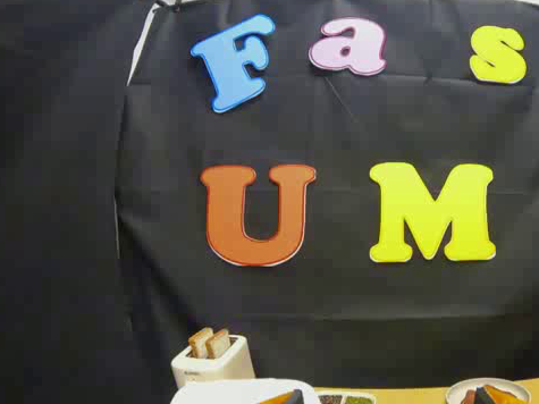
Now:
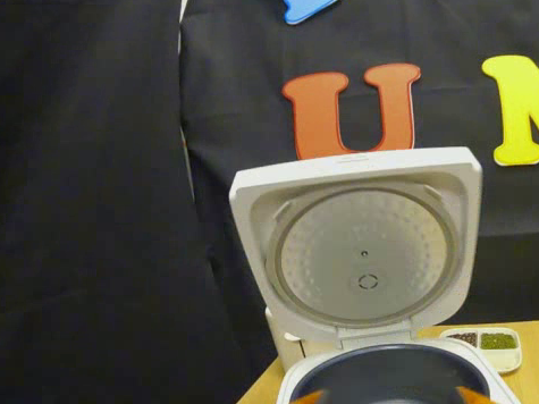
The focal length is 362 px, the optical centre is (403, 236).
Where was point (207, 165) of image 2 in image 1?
[133, 234]
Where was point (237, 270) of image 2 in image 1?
[150, 326]
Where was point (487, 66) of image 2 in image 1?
[374, 172]
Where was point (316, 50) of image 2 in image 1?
[233, 141]
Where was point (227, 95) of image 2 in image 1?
[156, 173]
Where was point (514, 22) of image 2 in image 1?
[407, 128]
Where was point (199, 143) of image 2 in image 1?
[128, 214]
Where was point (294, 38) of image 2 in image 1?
[217, 126]
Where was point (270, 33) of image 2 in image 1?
[199, 117]
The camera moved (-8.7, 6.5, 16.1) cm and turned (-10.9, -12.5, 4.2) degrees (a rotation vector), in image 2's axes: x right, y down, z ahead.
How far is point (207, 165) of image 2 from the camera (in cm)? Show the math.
Match in image 1: (133, 234)
Lens distortion: too large to triangulate
Depth ≈ 76.1 cm
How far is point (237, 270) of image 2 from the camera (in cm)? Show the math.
Match in image 1: (150, 326)
Lens distortion: too large to triangulate
Depth ≈ 83.7 cm
